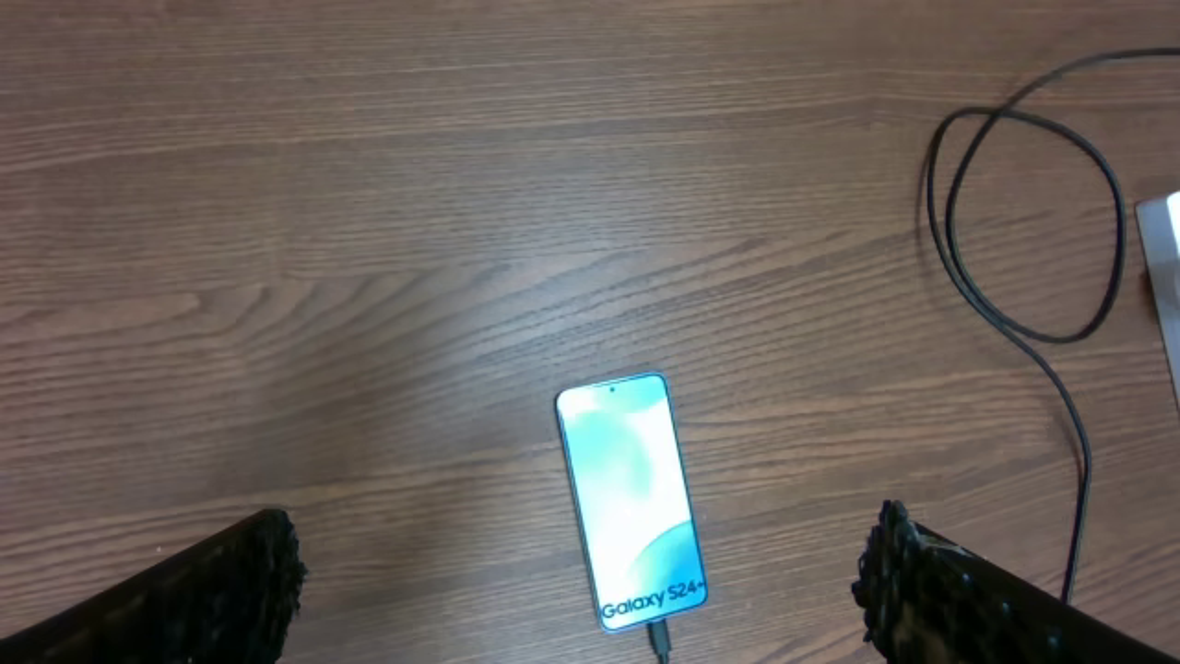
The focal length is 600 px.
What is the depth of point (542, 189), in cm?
40.5
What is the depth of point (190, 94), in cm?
36.5
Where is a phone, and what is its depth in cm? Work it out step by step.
Position in the image: (633, 504)
Edge pixels: (608, 380), (655, 619)
Span in pixels = sqrt((655 - 608)**2 + (619 - 380)**2) = 244 px
Actual span ~ 15.8 cm
Distance = focal length * actual span / span in pixels = 600 * 15.8 / 244 = 38.9 cm
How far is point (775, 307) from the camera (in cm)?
43.3
